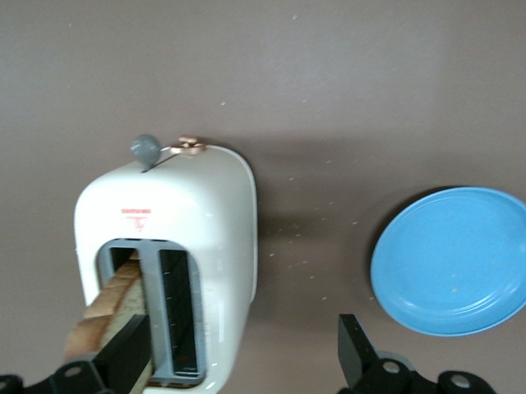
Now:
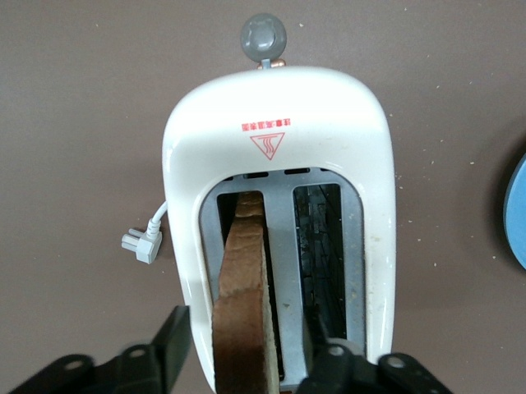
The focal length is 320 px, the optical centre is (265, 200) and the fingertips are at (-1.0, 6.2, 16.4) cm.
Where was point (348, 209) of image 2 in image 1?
[193, 268]
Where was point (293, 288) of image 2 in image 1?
[159, 313]
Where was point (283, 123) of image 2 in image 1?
[146, 211]
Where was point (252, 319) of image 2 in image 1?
[92, 337]
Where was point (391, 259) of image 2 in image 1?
[223, 303]
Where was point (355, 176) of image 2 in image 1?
[193, 249]
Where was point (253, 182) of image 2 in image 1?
[131, 243]
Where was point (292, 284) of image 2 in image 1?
[158, 310]
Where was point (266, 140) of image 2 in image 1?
[136, 220]
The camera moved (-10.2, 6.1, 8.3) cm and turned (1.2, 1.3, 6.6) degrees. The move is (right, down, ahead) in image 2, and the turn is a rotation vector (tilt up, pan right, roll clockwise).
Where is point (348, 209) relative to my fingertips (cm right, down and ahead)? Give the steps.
Same point in image 1: (193, 268)
Lens distortion: small
Corrected for the turn = (193, 268) rotated by (-1.2, -1.3, -6.6) degrees = (194, 284)
Shift in x = 194 - 348 = -154 px
Pixels from centre = 194 - 265 = -71 px
Depth = (focal length * move right - pixels from centre * move ahead) / shift = (320 * (-10.2) - (-71) * 8.3) / (-154) = (-3264 - (-589.3)) / (-154) = -2674.7 / (-154) = 17.4 cm
Right of the camera = (x - centre x) * depth / focal length = (348 - 265) * 17.4 / 320 = 4.5 cm
Down from the camera = (y - centre y) * depth / focal length = (209 - 200) * 17.4 / 320 = 0.5 cm
From the fingertips = (right, down, depth) - fingertips = (4.5, 0.5, 17.4) - (-1.0, 6.2, 16.4) = (5.5, -5.7, 1.0) cm
Would the fingertips close on that exact spot? no
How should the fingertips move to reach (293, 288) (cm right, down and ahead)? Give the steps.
Same point in image 1: (159, 313)
Lens distortion: small
Corrected for the turn = (159, 313) rotated by (-1.2, -1.3, -6.6) degrees = (164, 334)
Shift in x = 164 - 293 = -129 px
Pixels from centre = 164 - 265 = -101 px
Depth = (focal length * move right - pixels from centre * move ahead) / shift = (320 * (-10.2) - (-101) * 8.3) / (-129) = (-3264 - (-838.3)) / (-129) = -2425.7 / (-129) = 18.8 cm
Right of the camera = (x - centre x) * depth / focal length = (293 - 265) * 18.8 / 320 = 1.6 cm
Down from the camera = (y - centre y) * depth / focal length = (288 - 200) * 18.8 / 320 = 5.2 cm
From the fingertips = (right, down, depth) - fingertips = (1.6, 5.2, 18.8) - (-1.0, 6.2, 16.4) = (2.6, -1.0, 2.4) cm
Would the fingertips close on that exact spot? no
